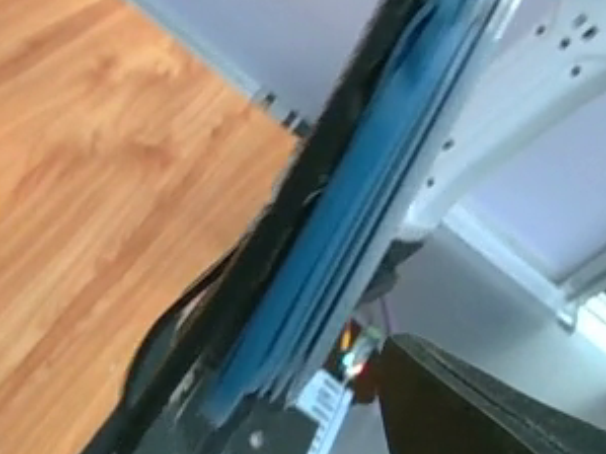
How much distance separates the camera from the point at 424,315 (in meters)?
0.845

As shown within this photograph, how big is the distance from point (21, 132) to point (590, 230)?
583 mm

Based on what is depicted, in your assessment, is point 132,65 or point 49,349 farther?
point 132,65

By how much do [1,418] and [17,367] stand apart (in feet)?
0.129

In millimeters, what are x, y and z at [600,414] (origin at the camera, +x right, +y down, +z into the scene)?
(275, 179, 903)

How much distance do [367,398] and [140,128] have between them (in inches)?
11.84

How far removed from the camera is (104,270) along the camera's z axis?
0.652m

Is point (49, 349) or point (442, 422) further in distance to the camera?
point (49, 349)

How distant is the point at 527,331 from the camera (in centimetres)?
92.2

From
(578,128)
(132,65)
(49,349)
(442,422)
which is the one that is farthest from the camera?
(578,128)

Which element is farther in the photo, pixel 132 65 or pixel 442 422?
pixel 132 65

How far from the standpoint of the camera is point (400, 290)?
84.4cm

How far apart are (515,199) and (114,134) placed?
1.432 feet

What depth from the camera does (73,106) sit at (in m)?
0.739

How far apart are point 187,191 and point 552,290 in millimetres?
430

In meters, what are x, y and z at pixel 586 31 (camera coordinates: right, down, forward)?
(0.165, -0.118, 0.567)

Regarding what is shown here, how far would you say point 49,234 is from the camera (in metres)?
0.643

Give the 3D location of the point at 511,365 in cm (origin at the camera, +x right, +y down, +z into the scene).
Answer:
(18.9, 13.0, 87.4)

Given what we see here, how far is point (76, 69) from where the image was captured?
0.770 metres

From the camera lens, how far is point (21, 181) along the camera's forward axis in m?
0.658

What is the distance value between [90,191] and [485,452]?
61.7 cm

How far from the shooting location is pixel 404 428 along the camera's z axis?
13.9 cm

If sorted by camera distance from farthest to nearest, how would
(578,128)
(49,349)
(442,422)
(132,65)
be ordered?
(578,128) → (132,65) → (49,349) → (442,422)
